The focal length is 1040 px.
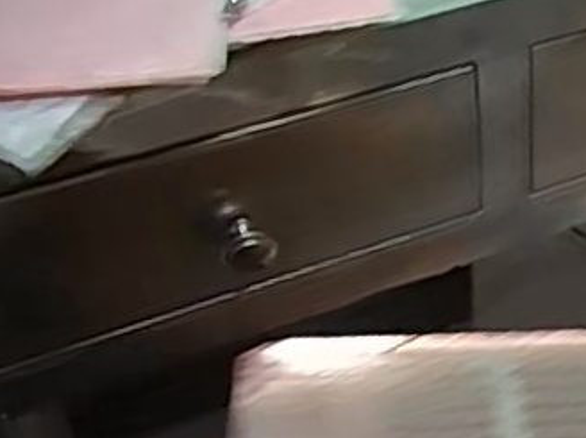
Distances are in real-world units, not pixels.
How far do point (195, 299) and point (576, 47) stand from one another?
0.224m

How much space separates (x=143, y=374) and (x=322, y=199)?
12.3 centimetres

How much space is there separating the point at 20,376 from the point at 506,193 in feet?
0.844

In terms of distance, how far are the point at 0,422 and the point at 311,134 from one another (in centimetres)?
19.5

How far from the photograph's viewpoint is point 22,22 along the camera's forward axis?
1.537ft

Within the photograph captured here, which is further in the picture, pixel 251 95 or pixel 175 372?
pixel 175 372

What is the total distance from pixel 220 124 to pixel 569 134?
0.627 ft

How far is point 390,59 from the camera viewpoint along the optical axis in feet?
1.535

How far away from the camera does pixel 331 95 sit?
0.469m

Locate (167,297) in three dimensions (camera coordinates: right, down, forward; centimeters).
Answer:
(-5.9, 3.7, 49.7)

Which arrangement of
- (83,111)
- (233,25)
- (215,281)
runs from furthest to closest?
(215,281) > (233,25) > (83,111)

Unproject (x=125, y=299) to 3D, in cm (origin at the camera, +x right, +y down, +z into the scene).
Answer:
(-7.7, 3.7, 49.3)

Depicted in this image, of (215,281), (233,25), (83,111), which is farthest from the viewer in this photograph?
(215,281)

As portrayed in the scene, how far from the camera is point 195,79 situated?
415 millimetres

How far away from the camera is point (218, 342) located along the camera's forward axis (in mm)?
501

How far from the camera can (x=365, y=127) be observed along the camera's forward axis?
49.5 centimetres

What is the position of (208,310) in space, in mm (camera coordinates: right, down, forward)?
(-40, 43, 501)

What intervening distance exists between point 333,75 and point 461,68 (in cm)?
6.8

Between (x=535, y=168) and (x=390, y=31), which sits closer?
(x=390, y=31)

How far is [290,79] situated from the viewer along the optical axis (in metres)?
0.454

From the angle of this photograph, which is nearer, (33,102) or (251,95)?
(33,102)

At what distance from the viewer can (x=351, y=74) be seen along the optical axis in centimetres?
46.6

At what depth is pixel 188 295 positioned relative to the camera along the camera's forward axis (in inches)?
19.59
